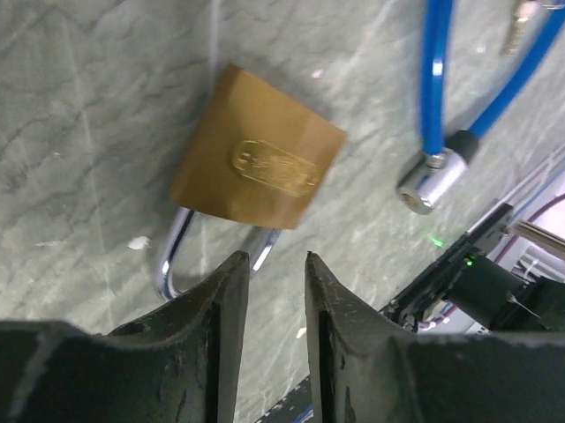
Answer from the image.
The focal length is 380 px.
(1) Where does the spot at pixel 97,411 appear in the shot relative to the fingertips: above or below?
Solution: In the shot, the spot at pixel 97,411 is below the fingertips.
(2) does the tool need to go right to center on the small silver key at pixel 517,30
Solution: yes
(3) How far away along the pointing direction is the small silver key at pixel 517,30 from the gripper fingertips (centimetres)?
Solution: The axial distance from the jaws to the small silver key at pixel 517,30 is 16.6 centimetres.
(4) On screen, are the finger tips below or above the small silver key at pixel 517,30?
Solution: In the camera image, the finger tips are below the small silver key at pixel 517,30.
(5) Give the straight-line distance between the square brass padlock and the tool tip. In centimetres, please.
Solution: The straight-line distance between the gripper tips and the square brass padlock is 4.4 centimetres.
